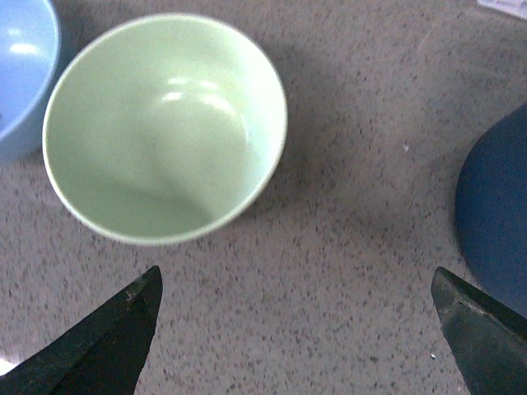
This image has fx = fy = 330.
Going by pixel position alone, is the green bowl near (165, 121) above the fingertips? Yes.
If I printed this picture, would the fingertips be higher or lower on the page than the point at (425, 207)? The fingertips are lower in the picture.
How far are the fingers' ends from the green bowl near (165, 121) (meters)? Close to 0.176 m.
